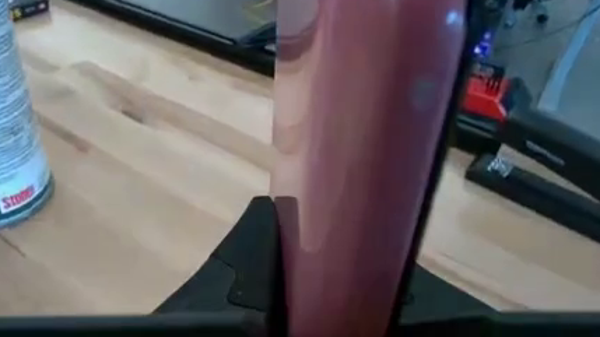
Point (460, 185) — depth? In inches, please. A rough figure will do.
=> 14
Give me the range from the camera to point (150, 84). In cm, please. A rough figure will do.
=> 42
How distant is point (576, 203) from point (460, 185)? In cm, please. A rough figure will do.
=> 7
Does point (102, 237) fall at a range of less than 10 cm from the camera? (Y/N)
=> N
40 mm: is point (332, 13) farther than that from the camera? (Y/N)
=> Y
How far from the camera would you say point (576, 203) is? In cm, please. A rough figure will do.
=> 33
